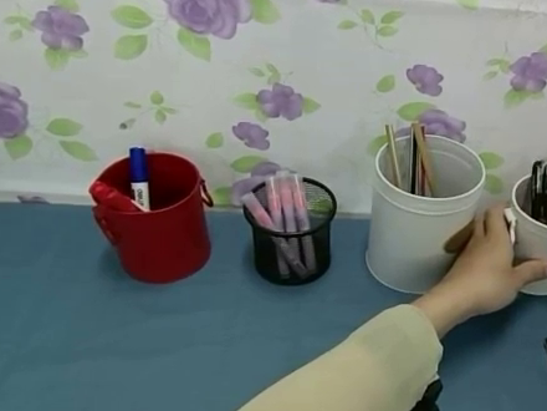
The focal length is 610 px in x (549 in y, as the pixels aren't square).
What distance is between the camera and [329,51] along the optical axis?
595mm

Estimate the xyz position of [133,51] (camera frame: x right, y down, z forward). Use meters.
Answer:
(-0.129, -0.164, 0.614)

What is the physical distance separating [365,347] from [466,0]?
1.165ft

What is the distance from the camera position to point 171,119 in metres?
0.666

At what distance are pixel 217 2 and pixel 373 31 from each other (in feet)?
0.482

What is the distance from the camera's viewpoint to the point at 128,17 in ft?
1.945

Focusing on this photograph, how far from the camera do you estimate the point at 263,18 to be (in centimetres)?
58.0

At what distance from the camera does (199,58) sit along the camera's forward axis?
61.5 cm

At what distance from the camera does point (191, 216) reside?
0.630 metres

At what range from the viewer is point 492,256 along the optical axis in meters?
0.542

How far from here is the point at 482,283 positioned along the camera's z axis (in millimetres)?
507

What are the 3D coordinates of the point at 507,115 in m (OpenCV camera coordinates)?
(0.246, -0.106, 0.611)

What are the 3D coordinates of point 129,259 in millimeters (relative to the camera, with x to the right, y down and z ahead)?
(-137, 58, 644)

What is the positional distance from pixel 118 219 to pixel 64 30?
19.9 centimetres

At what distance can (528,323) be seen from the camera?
59.1 cm
